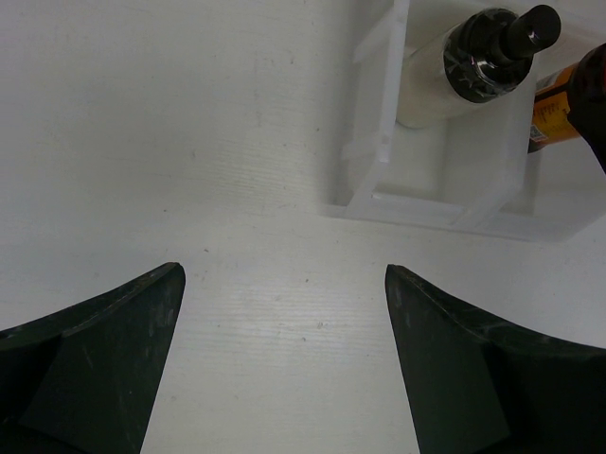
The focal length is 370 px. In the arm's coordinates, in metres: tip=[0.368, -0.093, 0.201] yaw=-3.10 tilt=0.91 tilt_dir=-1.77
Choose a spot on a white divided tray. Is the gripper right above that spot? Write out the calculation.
White divided tray: at (461, 174)
Spot straight below the gripper: (231, 248)
Error right in the image ≈ 0.203 m
Error up in the image ≈ 0.066 m
Image right, in the arm's axes = (cos(yaw), sin(yaw)) = (cos(-3.10), sin(-3.10)) = (-0.999, -0.042)
Image up, in the arm's axes = (-sin(yaw), cos(yaw)) = (0.042, -0.999)
Move = error right × image right + error up × image up = 0.203 × (-0.999, -0.042) + 0.066 × (0.042, -0.999) = (-0.200, -0.074) m
New position = tip + move = (0.368, -0.093) + (-0.200, -0.074) = (0.168, -0.167) m
Distance to move = √((-0.200)² + (-0.074)²) = 0.213 m
Lined up (within 0.02 m)? 0.213 ≥ 0.02, so no
